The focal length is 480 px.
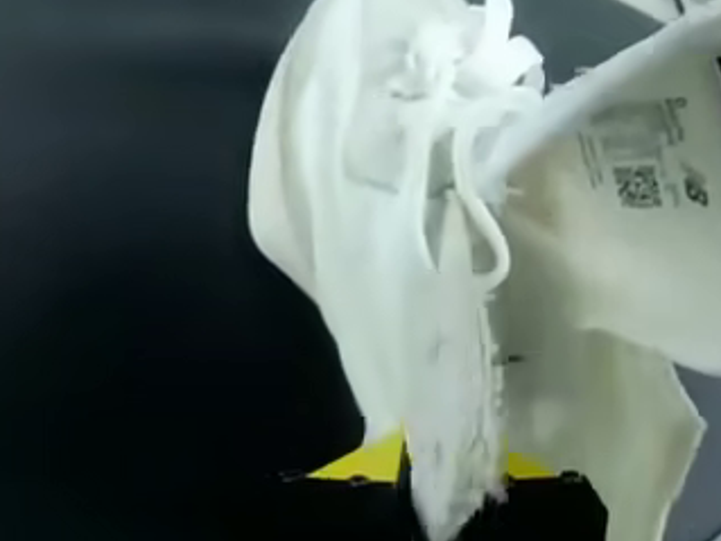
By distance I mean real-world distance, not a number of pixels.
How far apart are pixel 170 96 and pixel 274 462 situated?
14.9cm

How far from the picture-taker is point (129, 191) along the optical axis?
0.550 feet

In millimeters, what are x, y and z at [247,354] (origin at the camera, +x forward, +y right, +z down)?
(168, -41, 30)

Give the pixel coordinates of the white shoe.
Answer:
(448, 202)

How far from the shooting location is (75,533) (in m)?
0.135

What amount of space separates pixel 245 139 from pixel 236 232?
0.039m

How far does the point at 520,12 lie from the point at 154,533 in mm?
319

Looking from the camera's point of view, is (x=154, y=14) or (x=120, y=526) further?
(x=154, y=14)

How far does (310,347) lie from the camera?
17.5cm

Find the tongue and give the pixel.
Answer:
[719,177]

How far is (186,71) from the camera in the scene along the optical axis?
0.600 ft

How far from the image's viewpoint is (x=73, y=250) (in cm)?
15.7

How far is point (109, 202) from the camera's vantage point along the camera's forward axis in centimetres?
16.5

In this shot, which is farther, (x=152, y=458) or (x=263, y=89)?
(x=263, y=89)

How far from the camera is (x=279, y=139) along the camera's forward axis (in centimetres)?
15.2

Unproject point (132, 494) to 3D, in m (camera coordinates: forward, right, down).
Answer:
(0.145, -0.085, 0.080)

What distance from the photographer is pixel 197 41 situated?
18.7cm

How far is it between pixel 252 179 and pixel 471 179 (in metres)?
0.096
